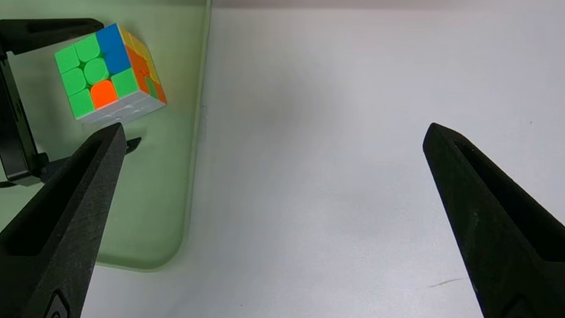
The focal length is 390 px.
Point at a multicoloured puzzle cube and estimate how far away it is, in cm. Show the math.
Pixel: (113, 89)
Opposite edges: (66, 93), (152, 61)
Apparent span = √((152 - 66)² + (93 - 61)²) = 92 px
Actual span ≈ 7.2 cm
Depth = focal length × actual span / apparent span = 390 × 7.2 / 92 = 30.5 cm
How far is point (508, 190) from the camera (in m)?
0.087
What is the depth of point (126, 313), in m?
0.328
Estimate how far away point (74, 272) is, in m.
0.083
